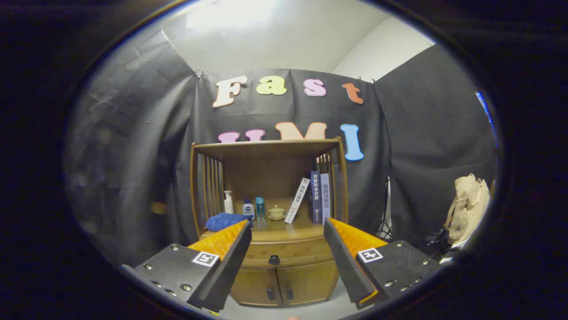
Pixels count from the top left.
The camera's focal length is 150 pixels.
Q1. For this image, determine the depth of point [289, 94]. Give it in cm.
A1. 101.0 centimeters.

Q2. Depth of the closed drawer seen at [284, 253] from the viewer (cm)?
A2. 41.6 centimeters.

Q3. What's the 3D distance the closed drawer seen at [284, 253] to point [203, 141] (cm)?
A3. 90.2 centimeters.

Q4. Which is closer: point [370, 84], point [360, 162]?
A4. Point [360, 162].

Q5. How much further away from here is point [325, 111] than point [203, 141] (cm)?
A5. 13.8 centimeters.

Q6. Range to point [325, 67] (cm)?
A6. 215.3 centimeters.

